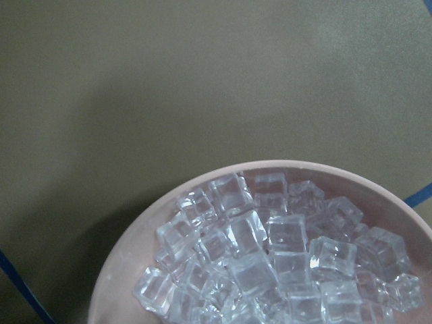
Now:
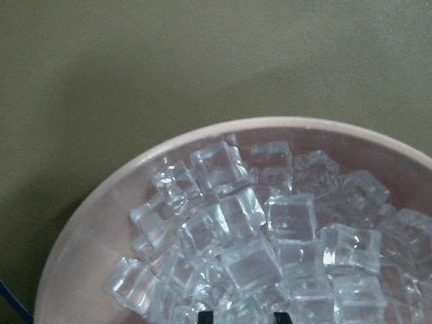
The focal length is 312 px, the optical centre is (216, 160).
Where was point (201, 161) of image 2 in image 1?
[215, 188]
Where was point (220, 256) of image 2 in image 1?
[228, 267]
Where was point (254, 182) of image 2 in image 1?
[257, 205]
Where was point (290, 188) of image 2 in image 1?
[286, 210]
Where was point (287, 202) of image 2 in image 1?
[284, 221]
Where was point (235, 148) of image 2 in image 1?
[242, 178]
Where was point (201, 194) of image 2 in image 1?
[216, 215]
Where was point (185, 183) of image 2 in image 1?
[204, 205]
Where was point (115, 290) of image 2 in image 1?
[141, 294]
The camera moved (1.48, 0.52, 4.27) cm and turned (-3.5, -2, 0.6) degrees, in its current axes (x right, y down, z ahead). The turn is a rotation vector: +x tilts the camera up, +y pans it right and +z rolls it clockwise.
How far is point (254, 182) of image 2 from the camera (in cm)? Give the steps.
Match in image 1: (257, 205)
Lens distortion: small
Without the rotation = (257, 205) rotated by (3.5, 2, -0.6) degrees = (268, 185)
Disparity in x = 268 - 254 = 14 px
Pixels from centre = 268 - 216 = 52 px
Depth = (focal length * move right - pixels from centre * move ahead) / disparity = (312 * 1.48 - 52 * 4.27) / 14 = (461.76 - 222.04) / 14 = 239.72 / 14 = 17.1 cm
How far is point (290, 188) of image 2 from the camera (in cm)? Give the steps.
Match in image 1: (286, 210)
Lens distortion: small
Without the rotation = (286, 210) rotated by (3.5, 2, -0.6) degrees = (297, 190)
Disparity in x = 297 - 290 = 7 px, too small to triangulate
Estimated depth ~ 16.7 cm
